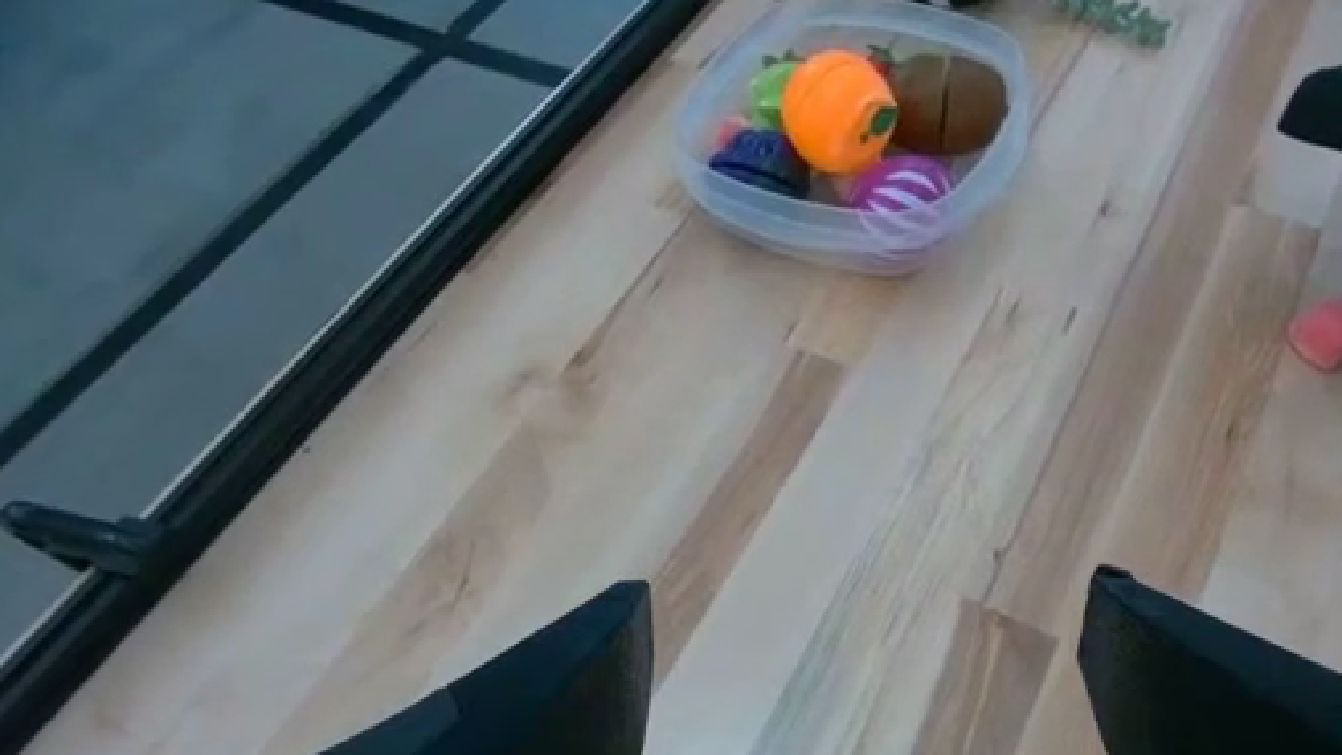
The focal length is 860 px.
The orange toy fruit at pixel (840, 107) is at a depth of 398 mm.
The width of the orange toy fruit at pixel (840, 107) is 54 mm.
